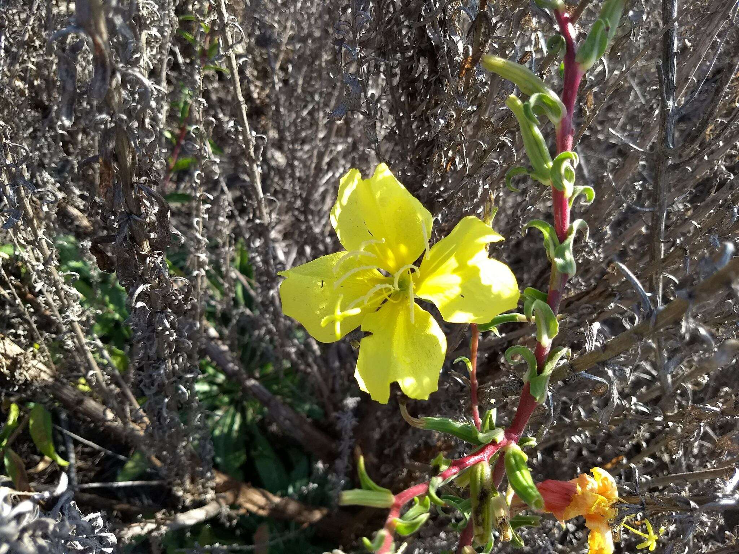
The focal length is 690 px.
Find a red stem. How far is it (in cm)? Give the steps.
Position in the image: (474, 374)
Edges: (473, 324), (475, 426)
Size in the image = √((475 - 473)² + (426 - 324)²) = 102 px
Actual size ≈ 3.2 cm
Distance = focal length × actual size / size in the image = 690 × 3.2 / 102 = 21.6 cm
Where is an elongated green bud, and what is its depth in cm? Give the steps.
Position in the image: (454, 428)
Edges: (401, 413), (500, 439)
Size in the image = √((500 - 401)² + (439 - 413)²) = 102 px
Actual size ≈ 3.0 cm
Distance = focal length × actual size / size in the image = 690 × 3.0 / 102 = 20.3 cm
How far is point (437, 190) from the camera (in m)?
0.28
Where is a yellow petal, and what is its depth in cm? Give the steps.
Position in the image: (380, 218)
Edges: (341, 181), (420, 255)
Size in the image = √((420 - 341)² + (255 - 181)²) = 108 px
Actual size ≈ 3.6 cm
Distance = focal length × actual size / size in the image = 690 × 3.6 / 108 = 23.0 cm
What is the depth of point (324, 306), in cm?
23.0
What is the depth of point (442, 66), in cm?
25.3
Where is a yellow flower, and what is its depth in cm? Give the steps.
Position in the image: (397, 283)
Edges: (317, 258), (488, 320)
Size in the image = √((488 - 317)² + (320 - 258)²) = 182 px
Actual size ≈ 5.9 cm
Distance = focal length × actual size / size in the image = 690 × 5.9 / 182 = 22.4 cm
